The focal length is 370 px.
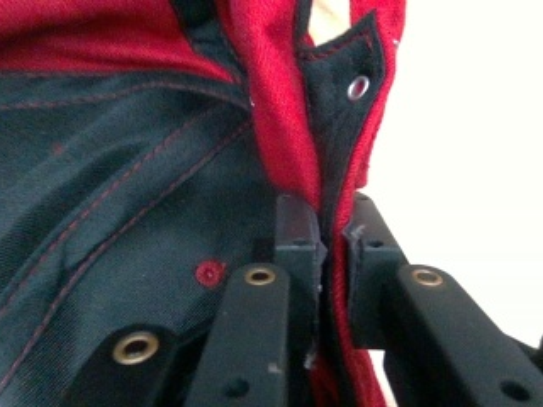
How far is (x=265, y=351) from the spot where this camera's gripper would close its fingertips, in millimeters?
62

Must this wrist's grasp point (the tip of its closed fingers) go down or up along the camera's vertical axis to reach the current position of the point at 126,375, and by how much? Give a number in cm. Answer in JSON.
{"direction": "down", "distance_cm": 1.8}

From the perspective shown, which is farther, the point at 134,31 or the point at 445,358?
the point at 134,31

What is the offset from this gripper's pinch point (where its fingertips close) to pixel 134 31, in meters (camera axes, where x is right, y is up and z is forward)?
(-0.058, 0.064, 0.012)

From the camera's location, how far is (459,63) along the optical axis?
179mm

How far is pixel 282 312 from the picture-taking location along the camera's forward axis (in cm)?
6.2

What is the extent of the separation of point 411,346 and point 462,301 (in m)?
0.012

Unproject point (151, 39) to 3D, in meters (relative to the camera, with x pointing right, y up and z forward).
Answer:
(-0.041, 0.056, 0.127)

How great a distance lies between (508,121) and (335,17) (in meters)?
0.097

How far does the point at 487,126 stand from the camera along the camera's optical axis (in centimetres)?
17.2

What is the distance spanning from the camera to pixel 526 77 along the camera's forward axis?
18.6 cm

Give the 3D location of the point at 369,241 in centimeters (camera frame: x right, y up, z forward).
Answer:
(2.1, -0.8, 7.8)

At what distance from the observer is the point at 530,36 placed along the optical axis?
7.72 inches

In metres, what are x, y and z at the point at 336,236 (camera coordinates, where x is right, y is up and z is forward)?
(0.015, -0.008, 0.085)

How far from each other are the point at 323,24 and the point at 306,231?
11.9cm

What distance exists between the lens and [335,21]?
0.165 m

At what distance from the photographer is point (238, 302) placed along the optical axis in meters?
0.065

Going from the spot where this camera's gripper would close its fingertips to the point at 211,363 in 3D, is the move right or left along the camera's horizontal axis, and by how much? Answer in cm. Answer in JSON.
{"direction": "left", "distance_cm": 2.1}

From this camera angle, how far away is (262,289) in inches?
2.70

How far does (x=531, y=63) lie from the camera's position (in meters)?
0.190

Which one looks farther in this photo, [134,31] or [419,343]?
[134,31]

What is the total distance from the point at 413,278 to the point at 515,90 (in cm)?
16.4

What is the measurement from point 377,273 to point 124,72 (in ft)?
0.362

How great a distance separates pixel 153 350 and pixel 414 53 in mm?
177
